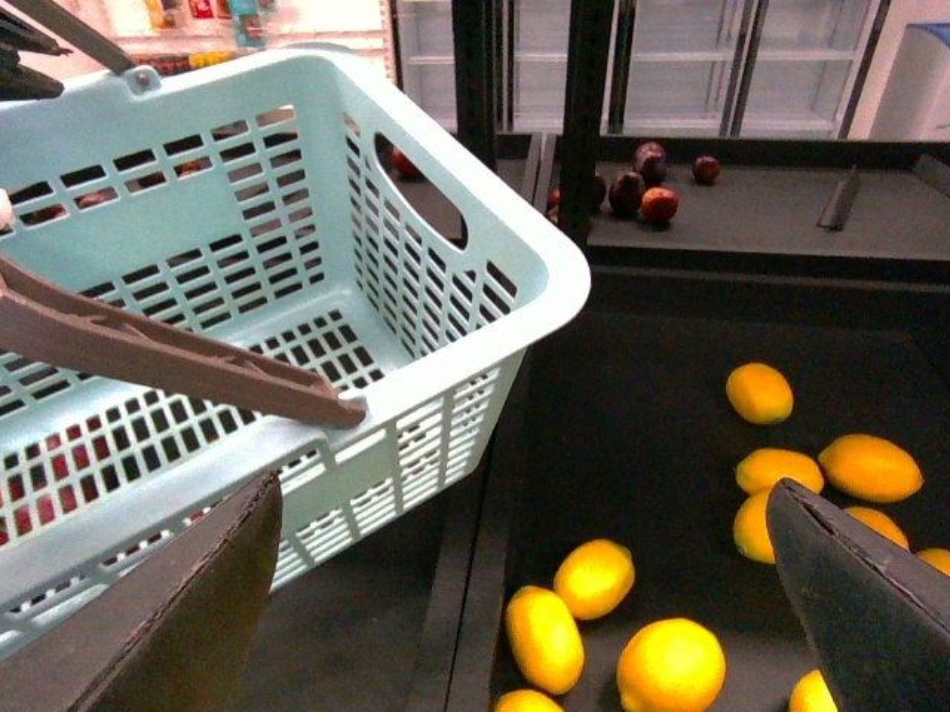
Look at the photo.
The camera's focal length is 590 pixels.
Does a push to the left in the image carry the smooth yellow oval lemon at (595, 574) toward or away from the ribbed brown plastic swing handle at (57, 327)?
toward
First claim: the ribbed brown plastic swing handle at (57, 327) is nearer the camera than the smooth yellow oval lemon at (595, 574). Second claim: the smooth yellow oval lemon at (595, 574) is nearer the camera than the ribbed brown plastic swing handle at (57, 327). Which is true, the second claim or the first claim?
the first claim
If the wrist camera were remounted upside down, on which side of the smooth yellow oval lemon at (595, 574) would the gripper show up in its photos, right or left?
right
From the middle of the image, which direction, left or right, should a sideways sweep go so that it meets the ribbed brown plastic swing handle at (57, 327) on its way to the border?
left
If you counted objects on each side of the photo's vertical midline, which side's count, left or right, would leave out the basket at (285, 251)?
right
